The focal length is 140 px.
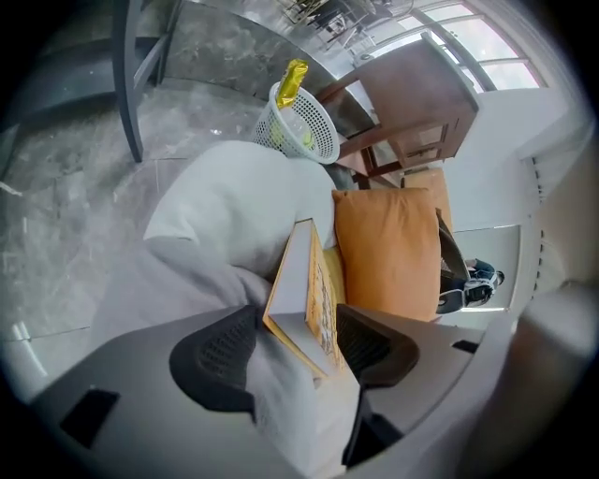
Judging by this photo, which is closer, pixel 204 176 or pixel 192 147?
pixel 204 176

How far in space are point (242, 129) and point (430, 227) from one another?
2.459ft

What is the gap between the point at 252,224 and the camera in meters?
0.138

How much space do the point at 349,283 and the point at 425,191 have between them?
15.50 inches

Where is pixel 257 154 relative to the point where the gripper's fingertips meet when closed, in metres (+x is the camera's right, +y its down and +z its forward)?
(-0.058, -0.156, 0.048)

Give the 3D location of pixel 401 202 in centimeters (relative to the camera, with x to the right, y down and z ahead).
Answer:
(27.8, -9.4, 32.7)

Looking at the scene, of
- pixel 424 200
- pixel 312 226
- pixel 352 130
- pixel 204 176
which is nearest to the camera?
pixel 204 176

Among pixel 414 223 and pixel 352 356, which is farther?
pixel 414 223

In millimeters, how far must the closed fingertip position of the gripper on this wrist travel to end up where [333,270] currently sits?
250

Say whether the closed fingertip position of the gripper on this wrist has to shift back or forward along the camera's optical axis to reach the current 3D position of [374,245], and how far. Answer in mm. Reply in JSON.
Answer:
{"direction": "forward", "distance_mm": 201}

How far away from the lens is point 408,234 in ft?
1.050

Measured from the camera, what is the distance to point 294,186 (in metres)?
0.208

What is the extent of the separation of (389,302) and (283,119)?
0.512 meters

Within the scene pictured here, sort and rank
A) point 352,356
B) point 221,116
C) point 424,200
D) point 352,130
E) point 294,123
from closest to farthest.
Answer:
point 352,356 → point 294,123 → point 424,200 → point 221,116 → point 352,130

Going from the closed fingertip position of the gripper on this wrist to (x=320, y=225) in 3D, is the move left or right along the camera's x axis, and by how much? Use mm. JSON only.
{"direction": "right", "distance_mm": 41}

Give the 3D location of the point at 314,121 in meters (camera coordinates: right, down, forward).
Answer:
(0.057, -0.425, 0.432)

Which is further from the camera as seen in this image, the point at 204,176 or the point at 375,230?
the point at 375,230

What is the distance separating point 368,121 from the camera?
79.9 cm

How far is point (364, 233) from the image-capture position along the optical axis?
316mm

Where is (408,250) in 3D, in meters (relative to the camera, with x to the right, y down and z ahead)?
(0.288, 0.034, 0.318)

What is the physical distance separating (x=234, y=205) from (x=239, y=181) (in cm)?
2.6

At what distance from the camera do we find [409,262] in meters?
0.317

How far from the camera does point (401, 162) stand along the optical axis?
26.80 inches

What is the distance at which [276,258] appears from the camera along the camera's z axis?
16.4cm

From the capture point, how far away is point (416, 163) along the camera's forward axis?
69.5 cm

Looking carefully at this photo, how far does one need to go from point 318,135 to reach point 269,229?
48.2cm

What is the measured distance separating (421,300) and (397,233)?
0.746 ft
